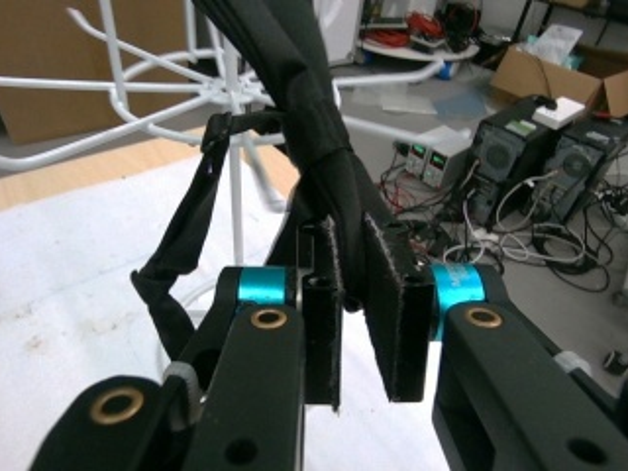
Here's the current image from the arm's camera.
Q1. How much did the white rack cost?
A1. The photo doesn't show its price, so I can't tell.

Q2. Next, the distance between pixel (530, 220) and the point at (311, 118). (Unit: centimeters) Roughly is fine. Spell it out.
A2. one hundred sixty-four centimetres

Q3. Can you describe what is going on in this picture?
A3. A black robotic gripper with blue-green cylindrical parts is holding a piece of black fabric or strap. Behind it stands a white rack with several arms on a table with a white covering. In the background are black electronic devices, tangled cables and an open cardboard box on a grey floor.

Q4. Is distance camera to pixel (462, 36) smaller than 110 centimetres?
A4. nope

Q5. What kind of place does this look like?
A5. A lab or workshop

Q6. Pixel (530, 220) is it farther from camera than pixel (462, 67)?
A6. nope

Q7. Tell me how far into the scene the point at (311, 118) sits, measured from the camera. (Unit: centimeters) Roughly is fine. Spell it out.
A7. eleven centimetres

